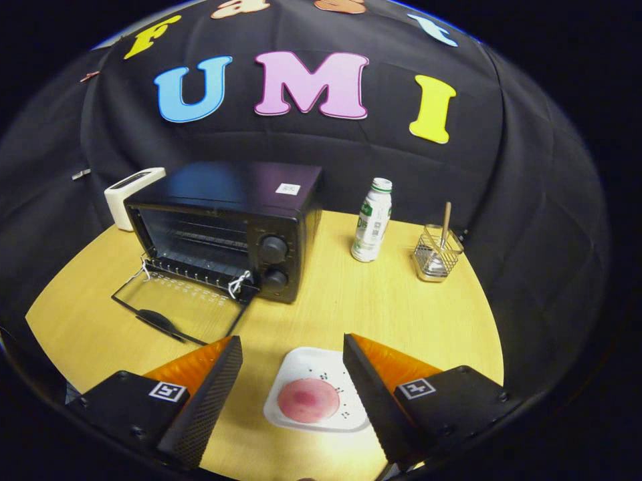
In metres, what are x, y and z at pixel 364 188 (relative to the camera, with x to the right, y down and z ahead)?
(0.157, -0.215, 0.755)

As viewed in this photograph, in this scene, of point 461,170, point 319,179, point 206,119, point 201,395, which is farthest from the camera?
point 461,170

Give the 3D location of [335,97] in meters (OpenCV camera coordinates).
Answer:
(0.063, -0.520, 0.554)

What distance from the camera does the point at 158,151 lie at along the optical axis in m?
0.614

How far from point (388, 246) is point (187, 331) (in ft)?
1.629

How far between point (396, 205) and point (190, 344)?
80.3cm

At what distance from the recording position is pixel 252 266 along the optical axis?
30.7 centimetres

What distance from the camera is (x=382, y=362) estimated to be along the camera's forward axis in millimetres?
98

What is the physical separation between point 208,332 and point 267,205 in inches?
9.37

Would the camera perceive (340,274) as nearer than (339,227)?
Yes

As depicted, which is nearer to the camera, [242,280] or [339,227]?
[242,280]

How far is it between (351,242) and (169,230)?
42.8 cm

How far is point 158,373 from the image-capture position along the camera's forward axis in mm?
66

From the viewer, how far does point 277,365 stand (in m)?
0.250

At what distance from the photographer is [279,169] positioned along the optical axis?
0.411 m

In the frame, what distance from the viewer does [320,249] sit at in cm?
50.4

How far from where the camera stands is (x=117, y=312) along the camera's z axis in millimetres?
255

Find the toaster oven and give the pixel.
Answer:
(236, 220)
